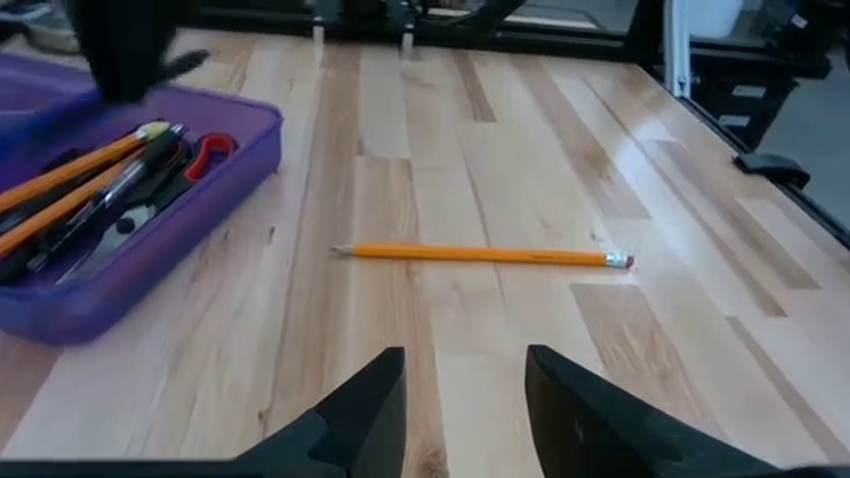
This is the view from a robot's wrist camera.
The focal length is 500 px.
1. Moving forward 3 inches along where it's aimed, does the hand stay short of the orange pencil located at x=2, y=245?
yes
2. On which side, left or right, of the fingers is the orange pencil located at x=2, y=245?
left
